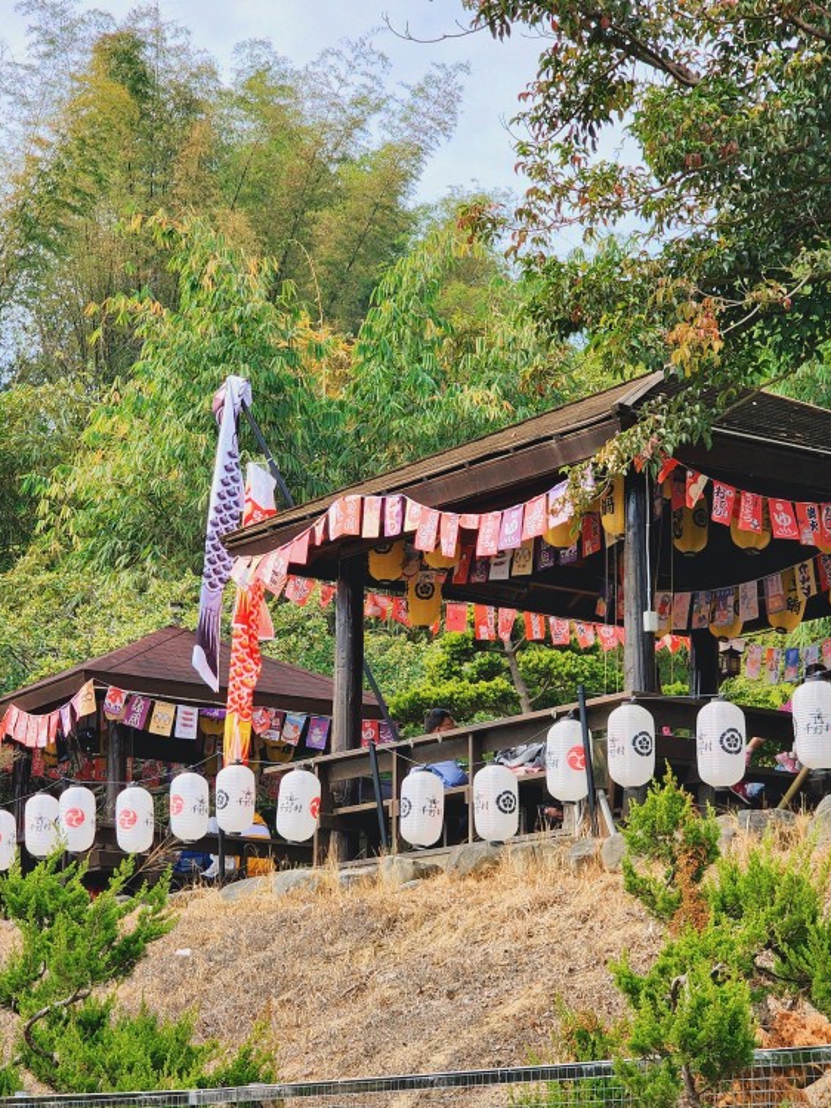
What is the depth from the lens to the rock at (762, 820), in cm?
889.1
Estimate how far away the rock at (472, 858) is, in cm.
1021.9
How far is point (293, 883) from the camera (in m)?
11.125
